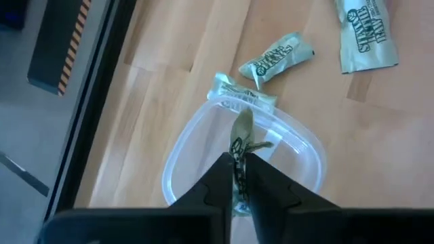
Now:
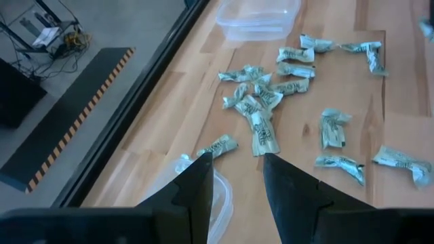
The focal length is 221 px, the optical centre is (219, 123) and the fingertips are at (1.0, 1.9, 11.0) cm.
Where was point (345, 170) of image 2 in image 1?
out of view
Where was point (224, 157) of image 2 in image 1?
[287, 75]
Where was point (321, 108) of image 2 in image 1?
out of view
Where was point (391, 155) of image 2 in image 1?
out of view
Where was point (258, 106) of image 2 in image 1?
out of view
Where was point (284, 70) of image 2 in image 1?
out of view
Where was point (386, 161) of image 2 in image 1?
out of view
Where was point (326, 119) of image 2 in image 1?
out of view
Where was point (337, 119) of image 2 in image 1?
out of view
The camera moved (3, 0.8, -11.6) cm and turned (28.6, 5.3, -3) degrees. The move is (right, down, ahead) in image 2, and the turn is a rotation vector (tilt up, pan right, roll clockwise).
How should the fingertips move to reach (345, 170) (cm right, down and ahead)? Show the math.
Match in image 1: out of view, so can't triangulate
Depth ≈ 24.0 cm
Right of the camera ≈ 13.9 cm
Down from the camera ≈ 5.2 cm
Offset = (right, down, depth) - fingertips = (13.9, 5.2, 24.0) - (1.0, 1.9, 11.0) = (12.9, 3.3, 13.0) cm
Between the fingers? no
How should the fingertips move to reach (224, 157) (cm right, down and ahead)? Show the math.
Match in image 1: (287, 75)
Lens distortion: small
Without the rotation = (287, 75) rotated by (-28.6, -5.3, 3) degrees = (265, 191)
Shift in x = 265 - 224 = 41 px
Pixels from centre = 265 - 219 = 46 px
Depth = (focal length × move right - pixels from centre × move ahead) / shift = (221 × 3 - 46 × (-11.6)) / 41 = (663 - (-533.6)) / 41 = 1196.6 / 41 = 29.2 cm
Right of the camera = (x - centre x) × depth / focal length = (224 - 219) × 29.2 / 221 = 0.7 cm
Down from the camera = (y - centre y) × depth / focal length = (157 - 123) × 29.2 / 221 = 4.5 cm
Offset = (right, down, depth) - fingertips = (0.7, 4.5, 29.2) - (1.0, 1.9, 11.0) = (-0.3, 2.6, 18.2) cm
Between the fingers? no
